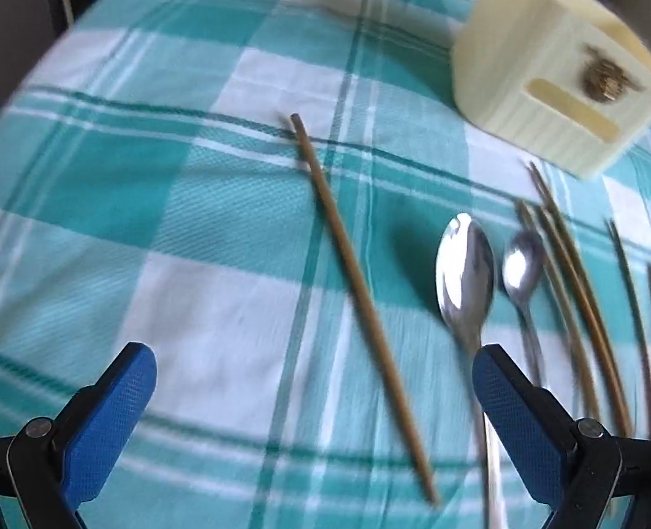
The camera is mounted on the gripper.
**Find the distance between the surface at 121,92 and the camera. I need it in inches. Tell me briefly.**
Maybe 8.2 in.

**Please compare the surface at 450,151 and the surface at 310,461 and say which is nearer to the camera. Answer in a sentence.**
The surface at 310,461 sits closer.

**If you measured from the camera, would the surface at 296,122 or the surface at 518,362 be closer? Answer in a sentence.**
The nearer one is the surface at 518,362.

